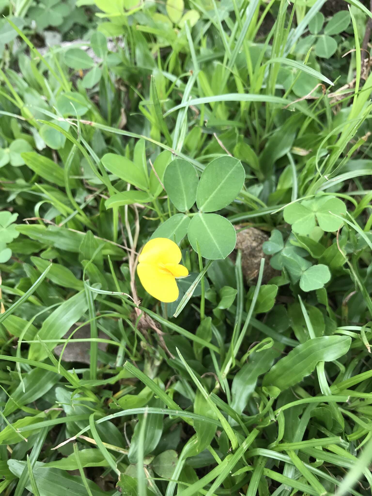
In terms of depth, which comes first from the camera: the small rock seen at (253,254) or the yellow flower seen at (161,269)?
The yellow flower.
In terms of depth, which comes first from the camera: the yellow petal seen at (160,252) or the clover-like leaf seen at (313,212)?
The yellow petal.
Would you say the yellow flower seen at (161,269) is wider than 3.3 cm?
No.
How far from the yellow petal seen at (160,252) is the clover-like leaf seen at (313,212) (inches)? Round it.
2 in.
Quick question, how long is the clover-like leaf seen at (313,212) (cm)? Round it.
2 cm.
